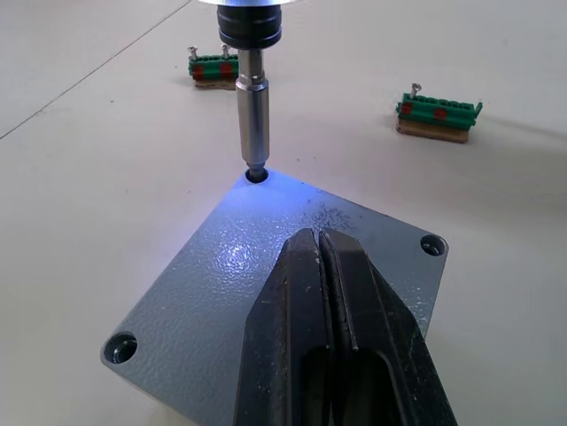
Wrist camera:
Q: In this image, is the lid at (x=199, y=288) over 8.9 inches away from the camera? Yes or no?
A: No
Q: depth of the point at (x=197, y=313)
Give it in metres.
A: 0.095
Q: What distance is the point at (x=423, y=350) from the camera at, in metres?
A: 0.063
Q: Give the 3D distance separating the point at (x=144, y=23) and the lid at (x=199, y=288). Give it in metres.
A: 0.290
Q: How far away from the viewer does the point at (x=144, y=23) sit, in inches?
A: 11.8
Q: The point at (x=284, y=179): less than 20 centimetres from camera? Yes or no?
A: Yes
